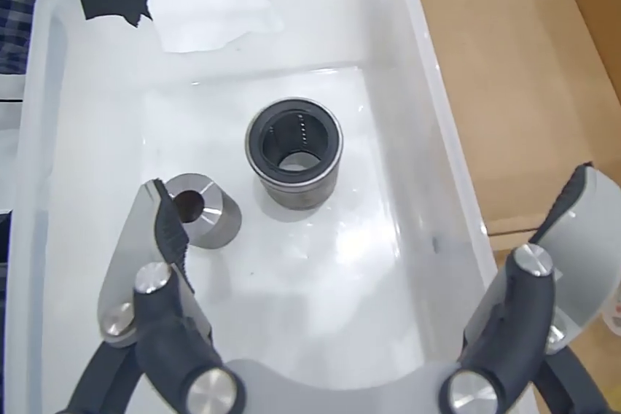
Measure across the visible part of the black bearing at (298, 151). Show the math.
Real span: about 4.9 cm
Endpoints: (258, 177), (339, 126)
Apparent span = sqrt((339 - 258)^2 + (177 - 126)^2) = 96 px
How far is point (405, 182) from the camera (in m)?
0.236
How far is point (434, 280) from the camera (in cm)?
20.3
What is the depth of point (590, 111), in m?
0.285
